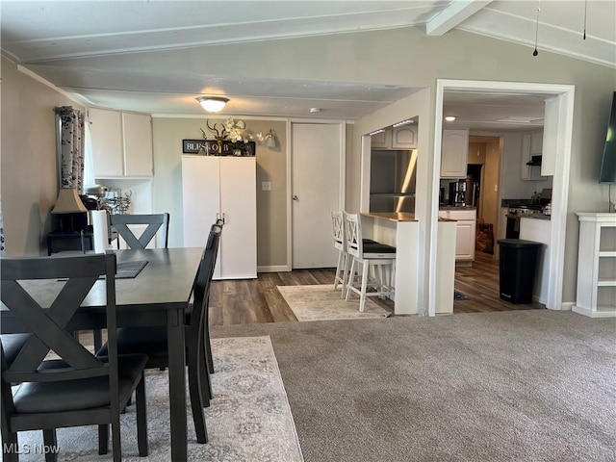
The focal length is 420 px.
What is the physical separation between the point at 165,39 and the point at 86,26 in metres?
0.55

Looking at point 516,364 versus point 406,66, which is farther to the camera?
point 406,66

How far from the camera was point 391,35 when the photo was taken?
11.7ft

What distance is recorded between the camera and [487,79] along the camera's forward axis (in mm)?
3789

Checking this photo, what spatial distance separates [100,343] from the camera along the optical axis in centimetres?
253

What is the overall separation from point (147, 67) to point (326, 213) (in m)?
3.37

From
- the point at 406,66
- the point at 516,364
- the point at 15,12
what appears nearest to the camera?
the point at 15,12

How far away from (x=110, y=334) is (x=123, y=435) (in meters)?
0.92

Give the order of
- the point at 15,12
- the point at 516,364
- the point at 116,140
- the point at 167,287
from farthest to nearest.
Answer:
the point at 116,140, the point at 516,364, the point at 15,12, the point at 167,287

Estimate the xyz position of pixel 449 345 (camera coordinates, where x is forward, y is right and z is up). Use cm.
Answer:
(317, 108, -87)

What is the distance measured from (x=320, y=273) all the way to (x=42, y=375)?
15.0ft

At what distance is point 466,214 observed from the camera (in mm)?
6523

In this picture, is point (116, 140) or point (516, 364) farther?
point (116, 140)

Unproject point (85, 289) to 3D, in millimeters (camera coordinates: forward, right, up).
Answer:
(1356, -728, -190)

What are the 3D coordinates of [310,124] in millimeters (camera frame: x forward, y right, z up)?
(5875, 34, 1504)

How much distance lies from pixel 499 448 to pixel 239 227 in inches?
158

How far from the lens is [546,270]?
14.2 ft

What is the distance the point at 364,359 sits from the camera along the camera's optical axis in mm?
2887

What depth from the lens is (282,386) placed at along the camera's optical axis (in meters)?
2.48

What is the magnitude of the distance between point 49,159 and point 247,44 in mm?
1961

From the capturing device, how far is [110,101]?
4.59m

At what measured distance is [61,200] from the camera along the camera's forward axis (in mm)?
3482

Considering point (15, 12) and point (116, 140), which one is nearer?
point (15, 12)
